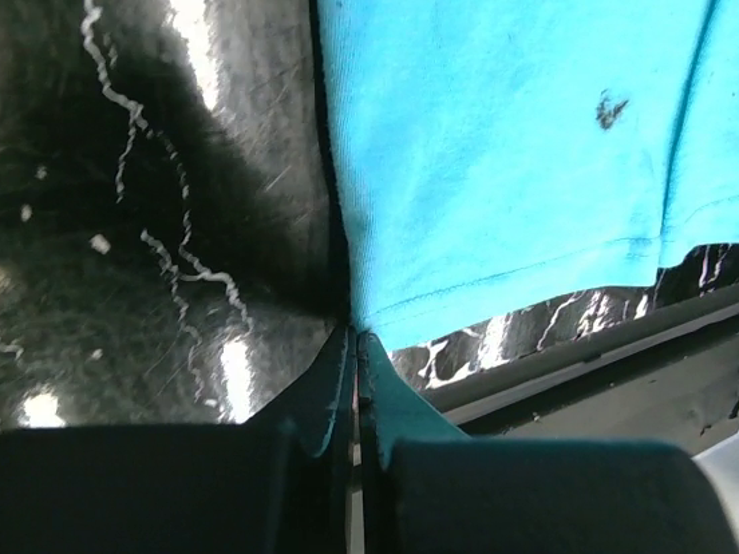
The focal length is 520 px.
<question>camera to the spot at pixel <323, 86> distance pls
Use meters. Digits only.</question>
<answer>0.119</answer>
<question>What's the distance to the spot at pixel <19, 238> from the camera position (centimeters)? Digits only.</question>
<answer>10.5</answer>
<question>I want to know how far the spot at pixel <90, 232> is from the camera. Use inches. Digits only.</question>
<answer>4.4</answer>
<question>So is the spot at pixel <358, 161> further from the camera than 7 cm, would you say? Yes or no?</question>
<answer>Yes.</answer>
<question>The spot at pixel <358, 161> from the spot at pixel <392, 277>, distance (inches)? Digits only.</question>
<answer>1.4</answer>
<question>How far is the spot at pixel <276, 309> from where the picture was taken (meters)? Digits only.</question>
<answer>0.144</answer>
